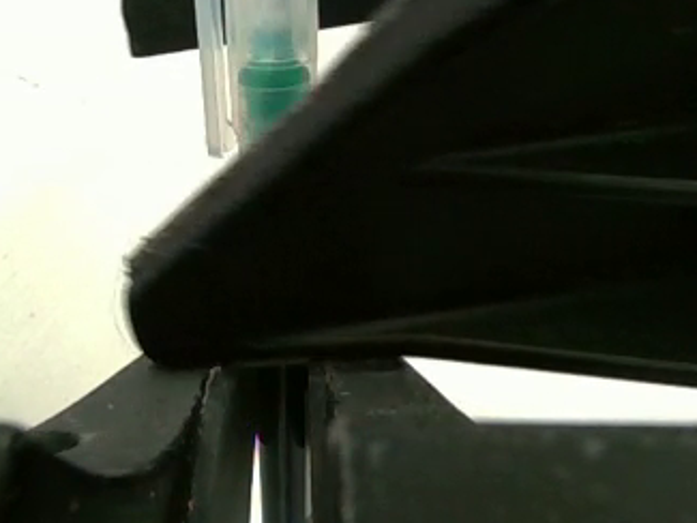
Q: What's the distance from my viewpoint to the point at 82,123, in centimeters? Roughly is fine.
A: around 49 cm
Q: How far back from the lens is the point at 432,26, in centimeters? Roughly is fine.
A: around 7 cm
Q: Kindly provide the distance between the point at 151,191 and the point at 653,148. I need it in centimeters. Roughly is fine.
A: around 42 cm
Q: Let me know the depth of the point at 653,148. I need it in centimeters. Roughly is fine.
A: around 8 cm
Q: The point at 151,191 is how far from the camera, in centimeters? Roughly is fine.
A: around 48 cm
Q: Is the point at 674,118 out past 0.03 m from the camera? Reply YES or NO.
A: YES
